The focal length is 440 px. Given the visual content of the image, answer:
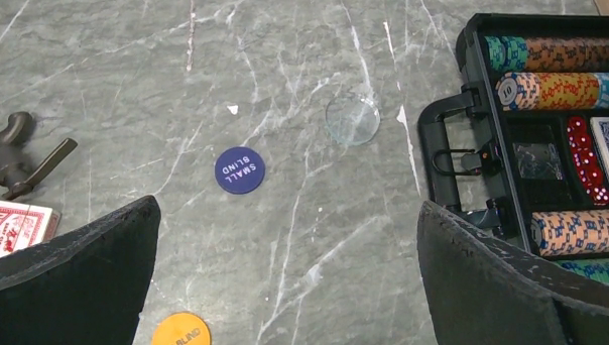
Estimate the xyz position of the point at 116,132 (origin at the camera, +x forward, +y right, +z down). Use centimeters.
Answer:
(42.7, -18.5, -4.0)

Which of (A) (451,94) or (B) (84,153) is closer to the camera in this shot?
(B) (84,153)

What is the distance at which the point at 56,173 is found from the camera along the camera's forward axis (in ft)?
1.338

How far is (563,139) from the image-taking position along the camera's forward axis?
45.2 cm

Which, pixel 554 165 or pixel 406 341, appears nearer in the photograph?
pixel 406 341

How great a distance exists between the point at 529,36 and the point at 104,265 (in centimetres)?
49.0

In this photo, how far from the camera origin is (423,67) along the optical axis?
1.599 feet

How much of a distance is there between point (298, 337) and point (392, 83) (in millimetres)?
278

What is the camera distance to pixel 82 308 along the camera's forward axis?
0.098 meters

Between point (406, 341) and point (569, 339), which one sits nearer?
point (569, 339)

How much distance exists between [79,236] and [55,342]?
25mm

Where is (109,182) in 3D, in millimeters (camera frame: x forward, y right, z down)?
(410, -184, 9)

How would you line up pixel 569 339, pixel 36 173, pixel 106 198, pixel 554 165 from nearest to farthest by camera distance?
pixel 569 339
pixel 36 173
pixel 106 198
pixel 554 165

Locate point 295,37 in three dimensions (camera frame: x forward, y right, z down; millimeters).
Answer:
(485, -10, -152)

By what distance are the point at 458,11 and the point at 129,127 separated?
0.401 m

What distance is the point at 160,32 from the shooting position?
1.544 feet

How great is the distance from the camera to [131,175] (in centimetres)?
41.4

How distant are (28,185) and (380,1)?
1.376 feet

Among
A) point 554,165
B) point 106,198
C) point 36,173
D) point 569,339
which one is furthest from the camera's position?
point 554,165

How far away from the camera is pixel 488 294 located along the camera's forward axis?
0.298 ft

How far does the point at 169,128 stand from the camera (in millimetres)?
434

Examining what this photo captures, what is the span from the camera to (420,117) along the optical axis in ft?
1.480

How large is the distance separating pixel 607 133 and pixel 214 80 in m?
0.416
